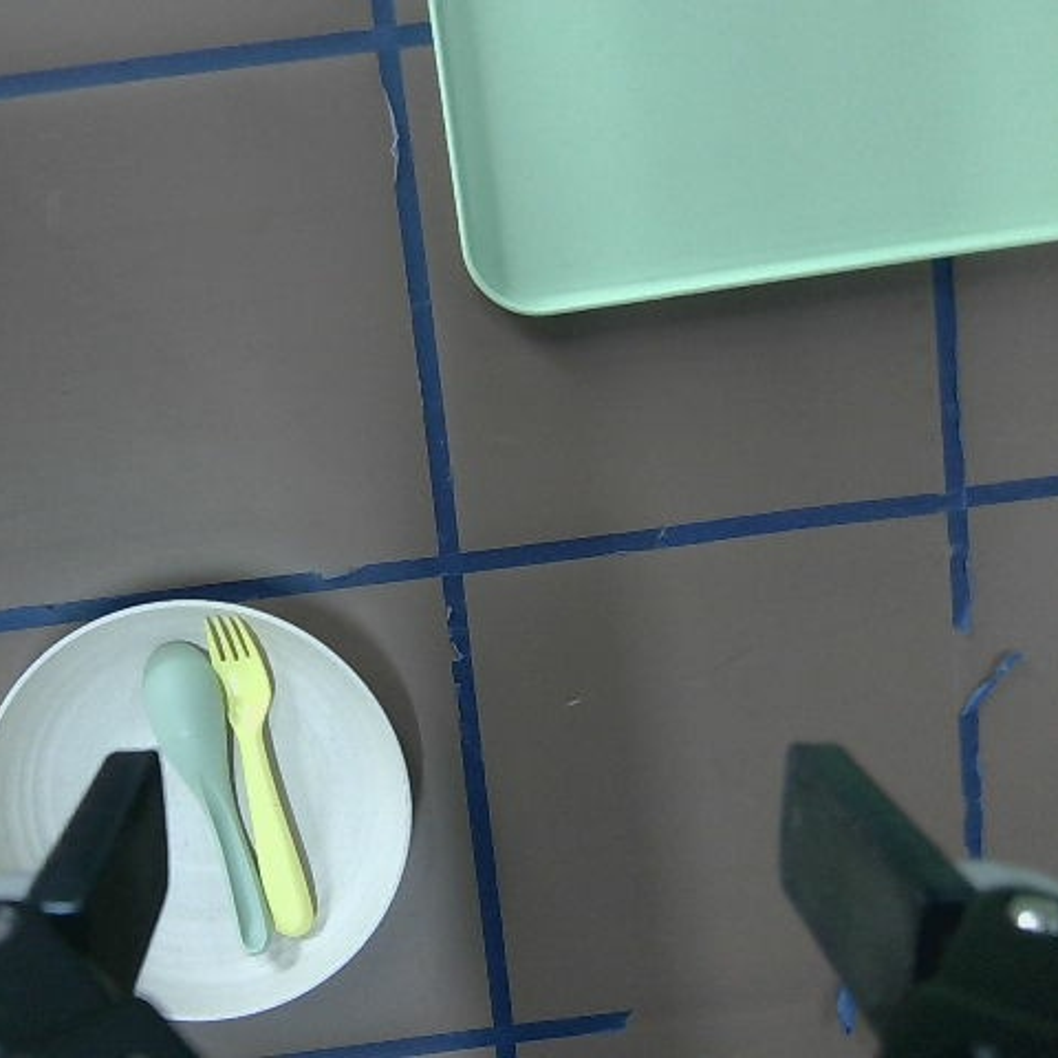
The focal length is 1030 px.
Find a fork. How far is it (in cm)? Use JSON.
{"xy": [239, 662], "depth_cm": 48.1}
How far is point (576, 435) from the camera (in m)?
0.48
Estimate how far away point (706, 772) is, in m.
0.50
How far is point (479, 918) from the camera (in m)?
0.51
